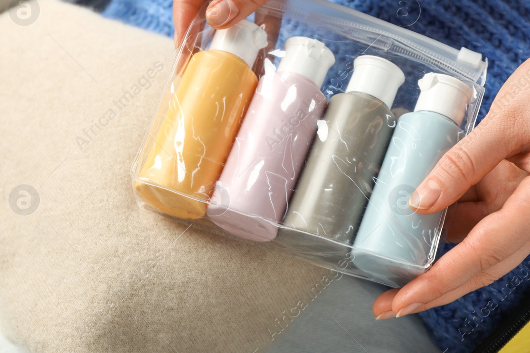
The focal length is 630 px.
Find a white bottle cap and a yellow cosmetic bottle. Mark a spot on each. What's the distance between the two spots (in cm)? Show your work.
White bottle cap: at (444, 95), depth ≈ 31.4 cm
Yellow cosmetic bottle: at (201, 123), depth ≈ 30.4 cm
Offset in the image plane ≈ 12.0 cm
Depth offset = 31.4 - 30.4 = 1.0 cm
Distance = √(offset in the image plane² + depth offset²) = √(12.0² + 1.0²) = 12.0 cm
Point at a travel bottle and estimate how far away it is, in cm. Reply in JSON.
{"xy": [404, 179], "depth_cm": 30.4}
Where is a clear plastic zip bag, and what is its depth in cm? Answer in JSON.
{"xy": [309, 133], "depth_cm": 31.4}
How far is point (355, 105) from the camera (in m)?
0.312
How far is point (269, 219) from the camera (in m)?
0.298
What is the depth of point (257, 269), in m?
0.331
